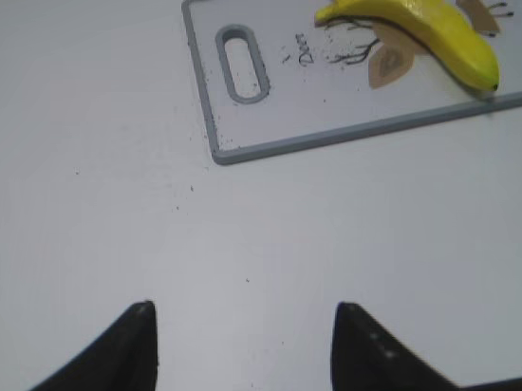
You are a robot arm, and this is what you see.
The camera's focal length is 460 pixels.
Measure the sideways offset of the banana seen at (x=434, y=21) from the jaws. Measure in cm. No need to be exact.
Right 18 cm

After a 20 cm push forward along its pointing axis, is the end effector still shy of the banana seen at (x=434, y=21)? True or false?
True

